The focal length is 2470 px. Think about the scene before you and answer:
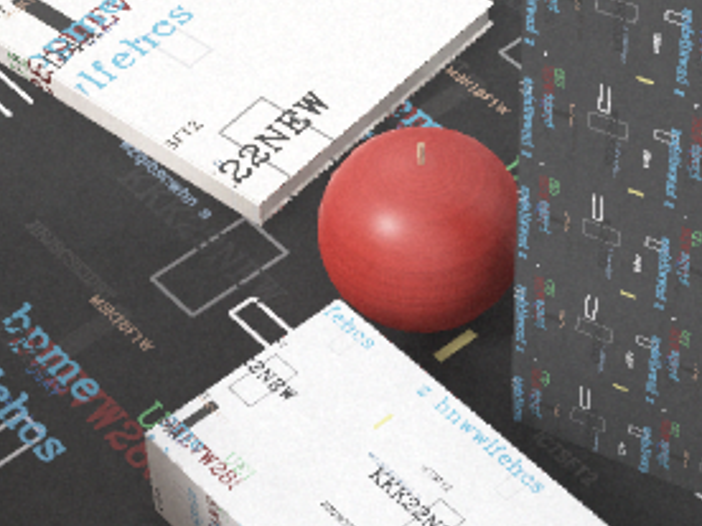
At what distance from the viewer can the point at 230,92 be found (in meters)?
1.062

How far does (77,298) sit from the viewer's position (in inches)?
39.60

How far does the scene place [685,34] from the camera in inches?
30.23

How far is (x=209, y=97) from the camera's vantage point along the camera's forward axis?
1.061m

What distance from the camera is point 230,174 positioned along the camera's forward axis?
1031 mm

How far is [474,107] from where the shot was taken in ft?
3.513

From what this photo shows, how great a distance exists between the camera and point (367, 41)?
108.0cm

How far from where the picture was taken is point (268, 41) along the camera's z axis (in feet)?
3.551

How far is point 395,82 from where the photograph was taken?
3.488 ft
